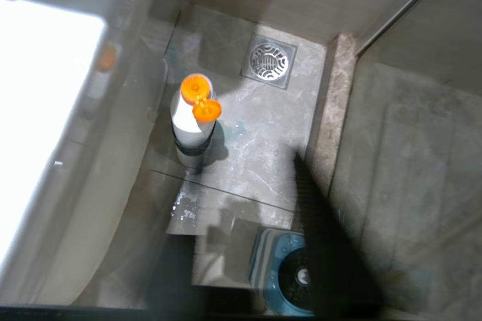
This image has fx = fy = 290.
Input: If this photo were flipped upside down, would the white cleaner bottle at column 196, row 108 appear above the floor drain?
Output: yes
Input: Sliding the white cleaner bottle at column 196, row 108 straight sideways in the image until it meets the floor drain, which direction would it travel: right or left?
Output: right
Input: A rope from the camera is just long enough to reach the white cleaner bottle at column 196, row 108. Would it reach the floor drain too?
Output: no
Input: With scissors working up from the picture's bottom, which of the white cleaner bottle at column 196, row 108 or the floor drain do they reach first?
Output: the white cleaner bottle
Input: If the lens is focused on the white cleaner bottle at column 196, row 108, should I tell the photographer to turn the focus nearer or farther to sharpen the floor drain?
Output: farther
